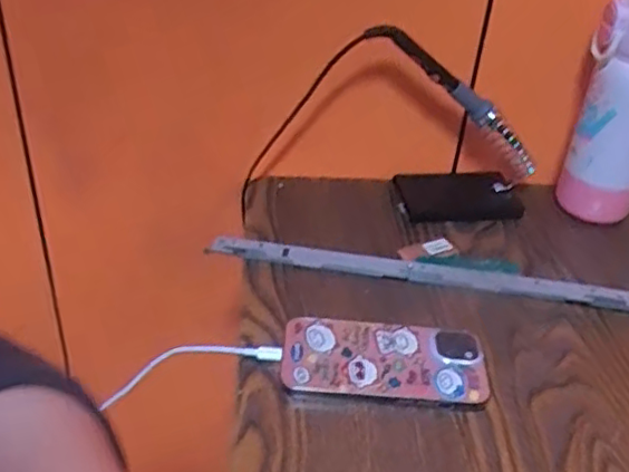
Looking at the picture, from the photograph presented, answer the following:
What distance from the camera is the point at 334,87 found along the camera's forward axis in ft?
1.996

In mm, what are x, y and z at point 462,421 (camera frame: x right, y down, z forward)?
(99, 124, 465)

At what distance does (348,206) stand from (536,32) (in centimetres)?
23.3

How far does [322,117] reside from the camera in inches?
25.35

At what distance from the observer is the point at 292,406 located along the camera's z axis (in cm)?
47.0

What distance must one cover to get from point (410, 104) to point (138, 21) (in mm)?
262

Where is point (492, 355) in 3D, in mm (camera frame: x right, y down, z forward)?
(130, 87, 507)

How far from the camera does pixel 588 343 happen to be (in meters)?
0.530

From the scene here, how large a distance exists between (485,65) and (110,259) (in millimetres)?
680

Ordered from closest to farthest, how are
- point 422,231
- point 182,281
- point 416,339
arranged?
1. point 416,339
2. point 422,231
3. point 182,281

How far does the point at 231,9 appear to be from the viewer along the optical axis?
0.610 meters

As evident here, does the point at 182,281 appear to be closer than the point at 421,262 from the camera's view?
No

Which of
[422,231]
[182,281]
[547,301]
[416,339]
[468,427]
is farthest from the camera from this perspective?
[182,281]

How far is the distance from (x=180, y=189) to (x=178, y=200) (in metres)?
0.022

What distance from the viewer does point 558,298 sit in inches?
22.22

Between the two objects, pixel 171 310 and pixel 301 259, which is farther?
pixel 171 310

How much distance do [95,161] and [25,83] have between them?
0.190m

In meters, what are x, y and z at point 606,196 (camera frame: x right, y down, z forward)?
(0.267, -0.036, 0.633)

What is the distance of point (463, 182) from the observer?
26.33 inches

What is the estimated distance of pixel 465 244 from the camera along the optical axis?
2.041 ft

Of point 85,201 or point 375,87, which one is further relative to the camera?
point 85,201

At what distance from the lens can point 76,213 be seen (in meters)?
0.990

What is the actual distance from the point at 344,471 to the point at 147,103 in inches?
19.35
